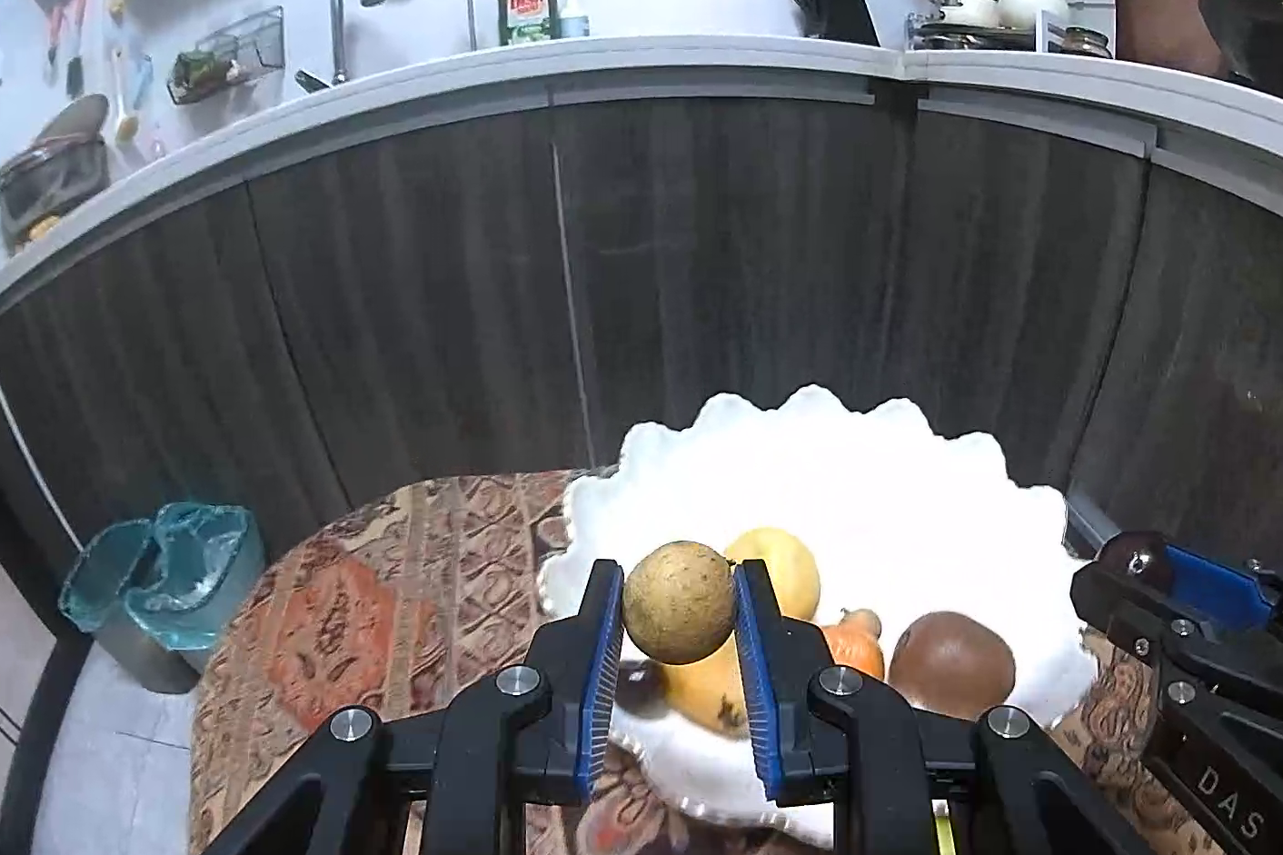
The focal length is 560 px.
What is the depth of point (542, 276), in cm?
64.6
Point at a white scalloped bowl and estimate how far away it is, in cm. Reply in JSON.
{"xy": [909, 520], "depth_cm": 33.4}
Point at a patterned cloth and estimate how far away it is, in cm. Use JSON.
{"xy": [413, 593], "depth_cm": 31.5}
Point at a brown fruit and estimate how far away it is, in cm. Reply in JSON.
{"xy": [949, 663], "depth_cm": 21.3}
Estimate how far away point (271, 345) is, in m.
0.605
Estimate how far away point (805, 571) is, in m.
0.264
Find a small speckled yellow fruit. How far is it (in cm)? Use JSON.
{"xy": [676, 593], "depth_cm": 10.5}
